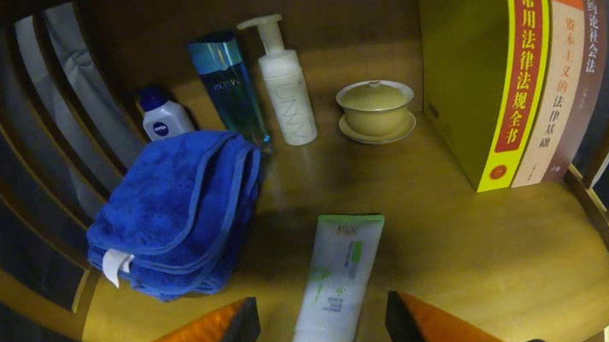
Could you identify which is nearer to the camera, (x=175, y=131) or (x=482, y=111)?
(x=482, y=111)

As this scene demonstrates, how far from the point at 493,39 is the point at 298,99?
217 millimetres

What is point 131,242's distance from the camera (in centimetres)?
19.1

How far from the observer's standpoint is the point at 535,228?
0.17m

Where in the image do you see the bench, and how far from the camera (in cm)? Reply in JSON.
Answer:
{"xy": [494, 260], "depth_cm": 16.7}

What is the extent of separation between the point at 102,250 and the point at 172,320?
103 mm

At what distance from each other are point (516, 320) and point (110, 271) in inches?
12.92

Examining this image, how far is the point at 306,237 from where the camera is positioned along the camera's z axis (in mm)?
233

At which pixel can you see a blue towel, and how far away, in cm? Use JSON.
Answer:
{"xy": [178, 213], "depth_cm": 19.6}

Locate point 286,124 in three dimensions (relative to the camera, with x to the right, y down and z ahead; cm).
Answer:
(-2.2, -6.4, 32.7)

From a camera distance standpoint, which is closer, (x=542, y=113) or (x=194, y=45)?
(x=542, y=113)

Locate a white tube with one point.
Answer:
(337,290)

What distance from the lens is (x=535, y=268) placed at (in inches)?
5.79

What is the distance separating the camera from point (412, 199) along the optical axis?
9.37 inches

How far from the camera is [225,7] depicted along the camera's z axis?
0.852 feet

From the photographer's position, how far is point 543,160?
189 mm

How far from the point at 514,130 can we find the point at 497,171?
49 mm

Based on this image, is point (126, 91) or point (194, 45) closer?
point (194, 45)

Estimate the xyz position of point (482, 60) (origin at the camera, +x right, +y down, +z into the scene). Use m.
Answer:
(0.132, -0.102, 0.166)

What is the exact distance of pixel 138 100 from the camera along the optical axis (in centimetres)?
31.3
